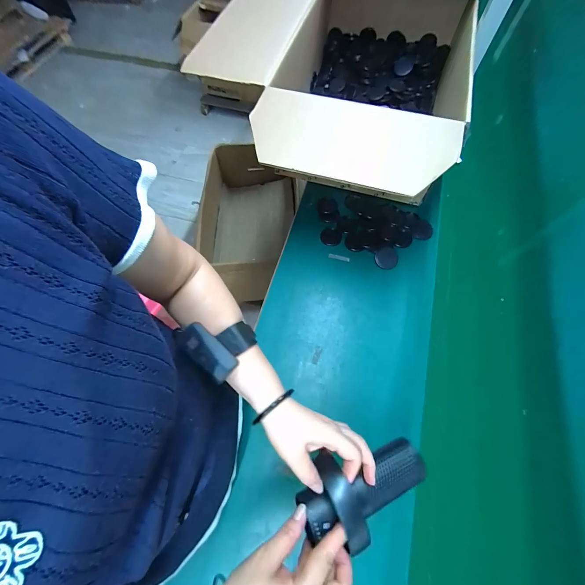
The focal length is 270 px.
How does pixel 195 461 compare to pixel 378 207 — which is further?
pixel 378 207

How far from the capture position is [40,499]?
0.427 ft

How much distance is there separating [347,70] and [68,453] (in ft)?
3.624

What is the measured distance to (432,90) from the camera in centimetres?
80.7

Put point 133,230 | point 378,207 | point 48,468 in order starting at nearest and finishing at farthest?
point 48,468 → point 133,230 → point 378,207

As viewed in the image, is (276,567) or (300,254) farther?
(300,254)

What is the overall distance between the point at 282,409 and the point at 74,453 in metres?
0.207

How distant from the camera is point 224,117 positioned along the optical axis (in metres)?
1.955

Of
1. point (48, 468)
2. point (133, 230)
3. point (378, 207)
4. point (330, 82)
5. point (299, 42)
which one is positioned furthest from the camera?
point (299, 42)

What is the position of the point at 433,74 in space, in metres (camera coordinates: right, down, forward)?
(0.413, -0.638, 0.777)

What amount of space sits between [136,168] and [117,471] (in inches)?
8.96

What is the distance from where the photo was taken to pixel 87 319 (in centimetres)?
14.7

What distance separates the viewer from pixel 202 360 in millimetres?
277

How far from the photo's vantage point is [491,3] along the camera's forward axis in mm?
593

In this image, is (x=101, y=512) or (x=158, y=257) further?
(x=158, y=257)

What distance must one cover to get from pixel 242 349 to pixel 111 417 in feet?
0.577

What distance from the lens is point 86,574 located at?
14.4 cm

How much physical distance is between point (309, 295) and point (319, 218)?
0.674 feet

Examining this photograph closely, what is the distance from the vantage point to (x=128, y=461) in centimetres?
15.6

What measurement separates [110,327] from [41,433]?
0.189 ft

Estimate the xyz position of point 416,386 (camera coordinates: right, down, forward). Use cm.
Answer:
(22.6, 17.2, 48.6)

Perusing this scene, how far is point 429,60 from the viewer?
76.4 centimetres

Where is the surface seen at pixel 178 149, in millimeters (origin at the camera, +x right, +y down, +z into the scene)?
(-789, -989, 1838)
